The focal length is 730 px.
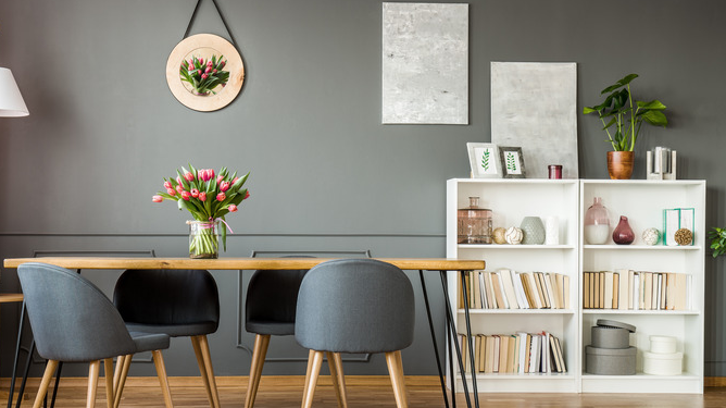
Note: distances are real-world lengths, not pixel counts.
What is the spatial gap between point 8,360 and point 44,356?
1.82m

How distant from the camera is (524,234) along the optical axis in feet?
14.5

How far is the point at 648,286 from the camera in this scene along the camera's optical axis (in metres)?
4.45

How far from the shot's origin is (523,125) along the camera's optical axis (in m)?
4.57

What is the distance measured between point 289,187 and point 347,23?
1.08 m

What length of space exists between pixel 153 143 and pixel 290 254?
1.08m

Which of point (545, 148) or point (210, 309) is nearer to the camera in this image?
point (210, 309)

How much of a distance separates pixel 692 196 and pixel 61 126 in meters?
3.89

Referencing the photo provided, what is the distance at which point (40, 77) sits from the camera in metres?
4.35

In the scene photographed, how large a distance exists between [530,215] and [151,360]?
2481 millimetres

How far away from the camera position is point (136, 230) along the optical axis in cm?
436

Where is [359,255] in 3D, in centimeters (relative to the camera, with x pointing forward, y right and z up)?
(450, -2, -32)

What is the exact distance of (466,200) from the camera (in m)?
4.51

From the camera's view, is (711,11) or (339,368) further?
(711,11)

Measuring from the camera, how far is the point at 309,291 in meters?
2.95

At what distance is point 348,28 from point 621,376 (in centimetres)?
266

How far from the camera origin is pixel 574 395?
4.25 m

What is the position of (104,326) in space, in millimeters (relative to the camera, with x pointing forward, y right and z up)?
(2743, -986, -469)

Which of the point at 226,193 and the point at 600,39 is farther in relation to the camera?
the point at 600,39

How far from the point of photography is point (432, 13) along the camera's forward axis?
4536 mm

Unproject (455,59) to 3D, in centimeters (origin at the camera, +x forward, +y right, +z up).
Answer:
(454, 58, 90)
